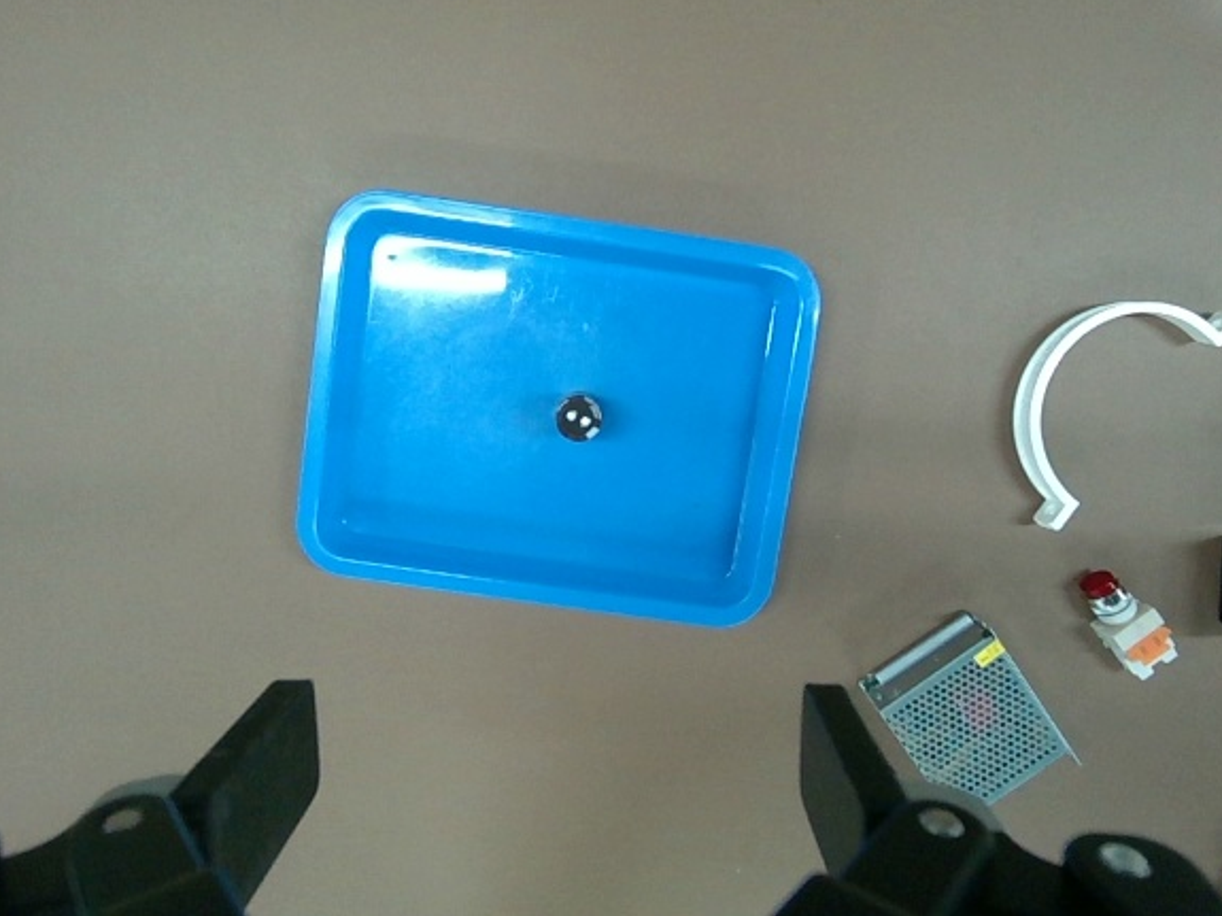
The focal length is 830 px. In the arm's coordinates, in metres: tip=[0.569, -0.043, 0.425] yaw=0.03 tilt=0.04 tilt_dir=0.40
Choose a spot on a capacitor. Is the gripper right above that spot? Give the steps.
Capacitor: at (581, 419)
Spot straight below the gripper: (577, 459)
Offset right in the image ≈ 0.003 m
Offset up in the image ≈ 0.032 m
Image right, in the arm's axes = (cos(yaw), sin(yaw)) = (cos(0.03), sin(0.03)) = (1.000, 0.030)
Image up, in the arm's axes = (-sin(yaw), cos(yaw)) = (-0.030, 1.000)
Move = offset right * image right + offset up * image up = 0.003 * (1.000, 0.030) + 0.032 * (-0.030, 1.000) = (0.002, 0.032) m
Goal = tip + move = (0.569, -0.043) + (0.002, 0.032) = (0.571, -0.011) m
Distance to move = sqrt(0.002^2 + 0.032^2) = 0.032 m
Lined up (within 0.02 m)? 0.032 >= 0.02, so no
